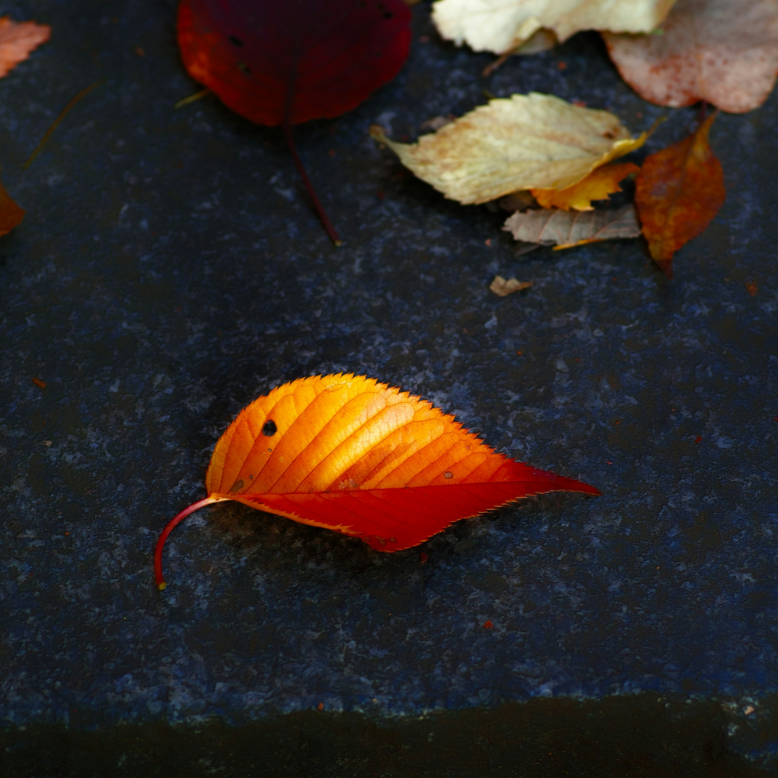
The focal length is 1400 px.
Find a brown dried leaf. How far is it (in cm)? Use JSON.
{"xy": [680, 193], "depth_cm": 33.1}
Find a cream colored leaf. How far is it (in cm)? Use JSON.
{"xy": [514, 147], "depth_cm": 33.0}
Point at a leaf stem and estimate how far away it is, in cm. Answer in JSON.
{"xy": [311, 188], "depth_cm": 33.6}
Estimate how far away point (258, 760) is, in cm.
28.3
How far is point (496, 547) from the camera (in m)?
0.292
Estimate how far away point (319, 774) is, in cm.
28.7
